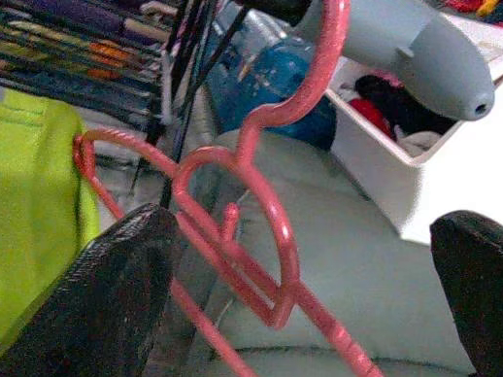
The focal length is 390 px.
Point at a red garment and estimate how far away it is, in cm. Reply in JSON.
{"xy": [361, 105], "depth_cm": 64.9}
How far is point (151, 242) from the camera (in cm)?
8.0
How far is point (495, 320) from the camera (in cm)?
7.6
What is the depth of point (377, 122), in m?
0.63
